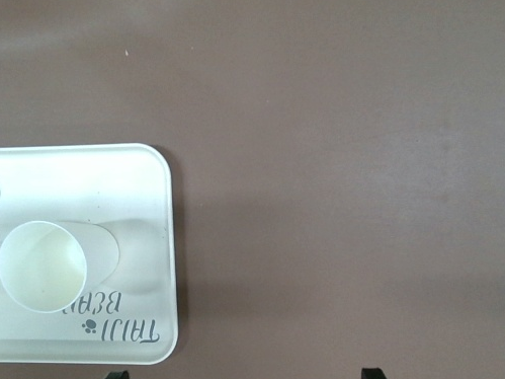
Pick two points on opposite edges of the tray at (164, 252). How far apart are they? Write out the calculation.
Physical size ≈ 22.3 cm
Edge pixels: (61, 146), (61, 362)
Apparent size = 362 − 146 = 216 px
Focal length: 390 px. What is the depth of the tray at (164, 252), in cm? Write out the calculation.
Distance from the camera = focal length × physical size ÷ apparent size = 390 × 22.3 ÷ 216 = 40.3 cm
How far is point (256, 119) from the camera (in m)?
0.376
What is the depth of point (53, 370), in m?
0.418
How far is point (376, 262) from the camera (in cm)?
38.1
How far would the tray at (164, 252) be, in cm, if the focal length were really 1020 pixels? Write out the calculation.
Distance from the camera = focal length × physical size ÷ apparent size = 1020 × 22.3 ÷ 216 = 105.3 cm
